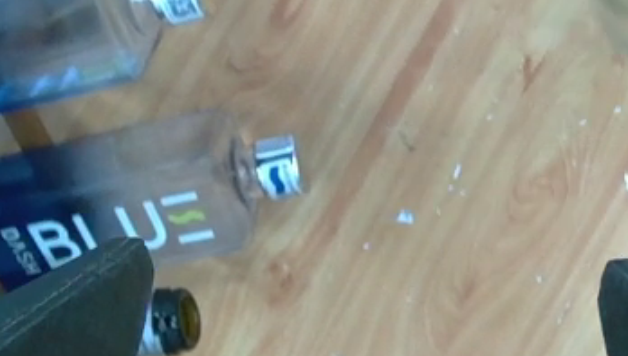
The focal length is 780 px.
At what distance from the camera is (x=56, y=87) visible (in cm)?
36.8

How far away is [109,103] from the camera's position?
0.524 metres

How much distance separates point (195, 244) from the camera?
1.346 feet

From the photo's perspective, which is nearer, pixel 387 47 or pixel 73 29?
pixel 73 29

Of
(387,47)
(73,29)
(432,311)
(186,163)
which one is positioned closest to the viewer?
(73,29)

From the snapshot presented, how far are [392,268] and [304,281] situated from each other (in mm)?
54

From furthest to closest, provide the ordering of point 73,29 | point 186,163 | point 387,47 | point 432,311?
point 387,47
point 432,311
point 186,163
point 73,29

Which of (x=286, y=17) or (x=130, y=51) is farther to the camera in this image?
(x=286, y=17)

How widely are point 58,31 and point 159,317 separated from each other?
0.444 ft

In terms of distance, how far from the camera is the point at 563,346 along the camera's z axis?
432 millimetres

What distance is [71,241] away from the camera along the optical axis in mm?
414

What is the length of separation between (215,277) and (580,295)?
0.218 metres

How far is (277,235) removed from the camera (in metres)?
0.483

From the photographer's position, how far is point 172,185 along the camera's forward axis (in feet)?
1.290

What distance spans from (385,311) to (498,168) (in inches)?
4.24

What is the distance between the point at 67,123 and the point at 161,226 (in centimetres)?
16.2

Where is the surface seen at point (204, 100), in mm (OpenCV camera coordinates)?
(-69, -50, 509)

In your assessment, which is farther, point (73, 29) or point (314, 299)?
point (314, 299)

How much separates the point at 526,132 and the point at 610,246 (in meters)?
0.082

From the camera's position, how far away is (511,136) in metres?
0.458

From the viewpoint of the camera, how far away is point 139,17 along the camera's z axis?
13.89 inches

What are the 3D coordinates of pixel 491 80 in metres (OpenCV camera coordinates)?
(0.108, -0.059, 0.466)

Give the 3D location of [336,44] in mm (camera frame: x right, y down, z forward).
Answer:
(15, -85, 494)
